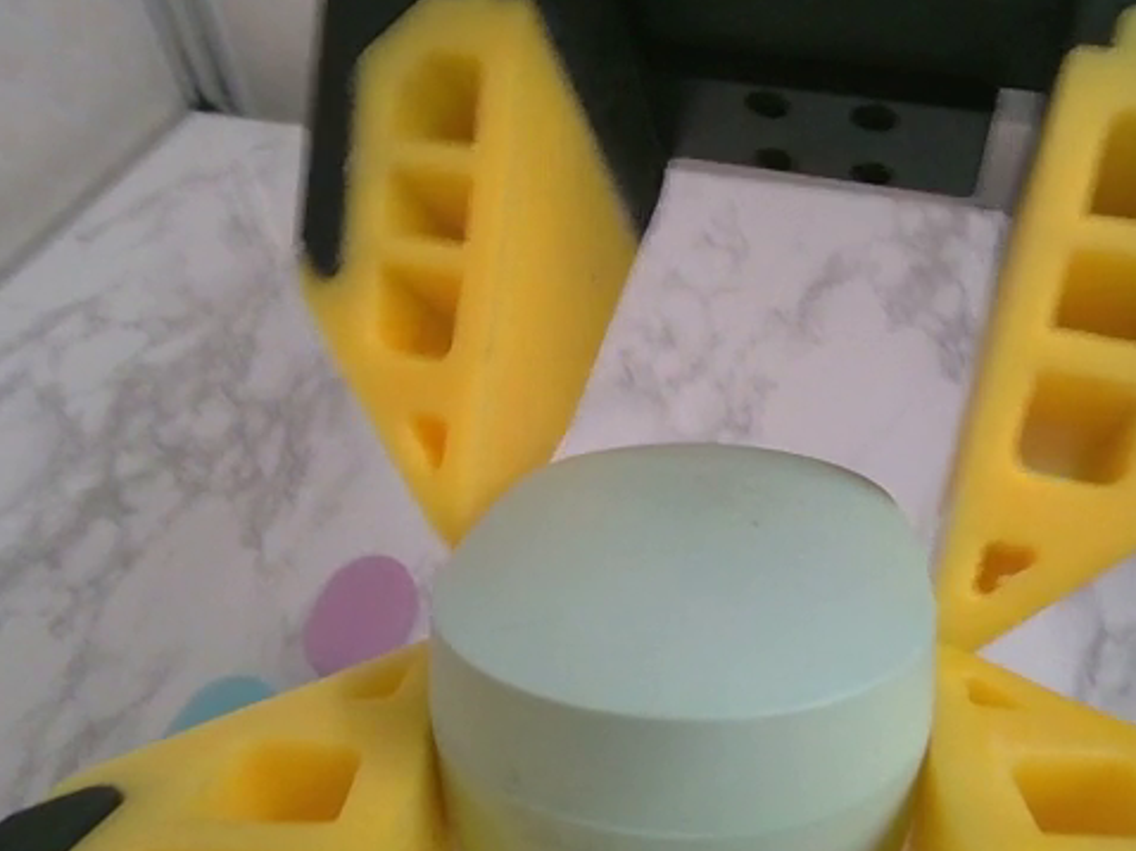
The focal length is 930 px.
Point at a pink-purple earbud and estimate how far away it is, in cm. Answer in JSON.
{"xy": [362, 612], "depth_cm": 40.3}
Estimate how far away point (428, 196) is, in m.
0.106
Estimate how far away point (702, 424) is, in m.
0.515
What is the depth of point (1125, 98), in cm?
8.2
